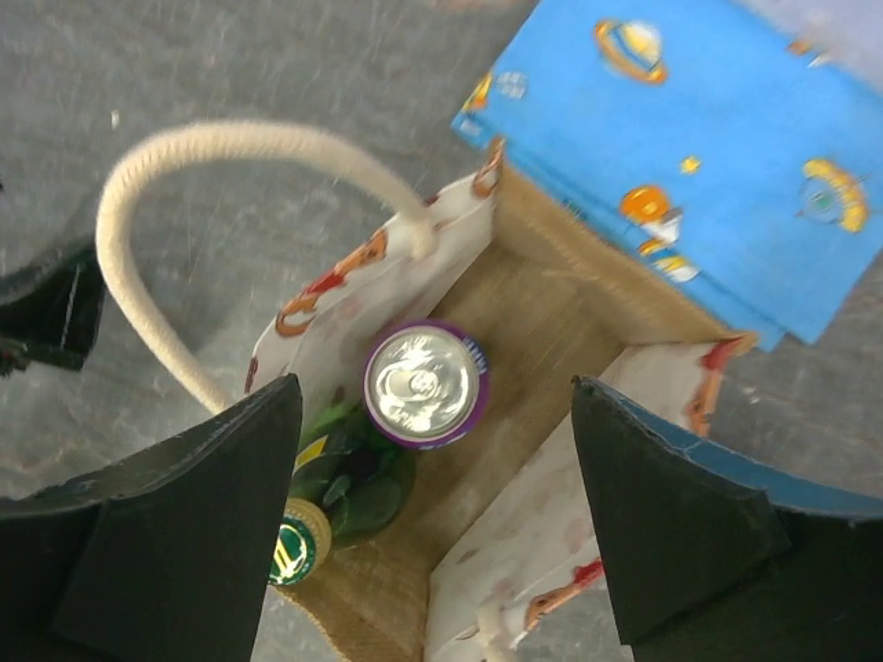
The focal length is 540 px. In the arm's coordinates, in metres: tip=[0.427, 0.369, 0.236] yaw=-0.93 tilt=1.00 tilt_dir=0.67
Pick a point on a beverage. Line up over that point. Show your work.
Beverage: pixel (424, 385)
Spot straight below the gripper: (445, 392)
Offset right in the picture: about -0.010 m
Offset up in the picture: about 0.004 m
Picture right, in the arm's axes = (cos(yaw), sin(yaw)) = (cos(-0.93), sin(-0.93)) = (0.598, -0.802)
Picture up, in the arm's axes = (-sin(yaw), cos(yaw)) = (0.802, 0.598)
Move = offset right * picture right + offset up * picture up = -0.010 * (0.598, -0.802) + 0.004 * (0.802, 0.598) = (-0.003, 0.010) m
Goal = tip + move = (0.427, 0.369) + (-0.003, 0.010) = (0.424, 0.379) m
Length of the move = sqrt((-0.003)^2 + 0.010^2) = 0.010 m
Lined up already (within 0.02 m)? 0.010 < 0.02, so yes
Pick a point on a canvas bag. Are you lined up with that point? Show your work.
Canvas bag: pixel (553, 302)
Spot straight below the gripper: (445, 392)
Offset right in the picture: about 0.070 m
Offset up in the picture: about 0.061 m
Picture right, in the arm's axes = (cos(yaw), sin(yaw)) = (cos(-0.93), sin(-0.93)) = (0.598, -0.802)
Picture up, in the arm's axes = (-sin(yaw), cos(yaw)) = (0.802, 0.598)
Move = offset right * picture right + offset up * picture up = 0.070 * (0.598, -0.802) + 0.061 * (0.802, 0.598) = (0.091, -0.020) m
Goal = tip + move = (0.427, 0.369) + (0.091, -0.020) = (0.518, 0.349) m
Length of the move = sqrt(0.091^2 + (-0.020)^2) = 0.093 m
Lined up (within 0.02 m)? 0.093 >= 0.02, so no
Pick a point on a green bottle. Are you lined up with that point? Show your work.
Green bottle: pixel (353, 476)
Spot straight below the gripper: (445, 392)
Offset right in the picture: about -0.042 m
Offset up in the picture: about -0.038 m
Picture right, in the arm's axes = (cos(yaw), sin(yaw)) = (cos(-0.93), sin(-0.93)) = (0.598, -0.802)
Picture up, in the arm's axes = (-sin(yaw), cos(yaw)) = (0.802, 0.598)
Move = offset right * picture right + offset up * picture up = -0.042 * (0.598, -0.802) + (-0.038) * (0.802, 0.598) = (-0.056, 0.011) m
Goal = tip + move = (0.427, 0.369) + (-0.056, 0.011) = (0.371, 0.380) m
Length of the move = sqrt((-0.056)^2 + 0.011^2) = 0.057 m
Lined up (within 0.02 m)? 0.057 >= 0.02, so no
